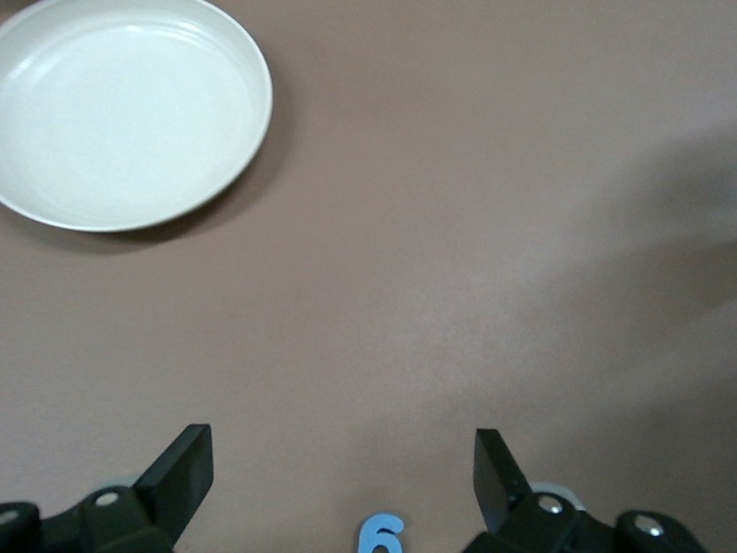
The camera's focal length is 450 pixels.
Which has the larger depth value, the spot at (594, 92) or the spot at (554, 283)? The spot at (594, 92)
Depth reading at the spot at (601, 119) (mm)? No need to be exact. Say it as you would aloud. Three hundred fifty-five millimetres
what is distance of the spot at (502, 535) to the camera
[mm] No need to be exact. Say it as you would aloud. Eighty-eight millimetres
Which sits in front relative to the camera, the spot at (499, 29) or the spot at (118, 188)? The spot at (118, 188)
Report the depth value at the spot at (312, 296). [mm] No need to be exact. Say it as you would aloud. Two hundred eighty-eight millimetres
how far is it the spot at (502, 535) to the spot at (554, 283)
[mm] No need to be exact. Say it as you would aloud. Two hundred forty-two millimetres
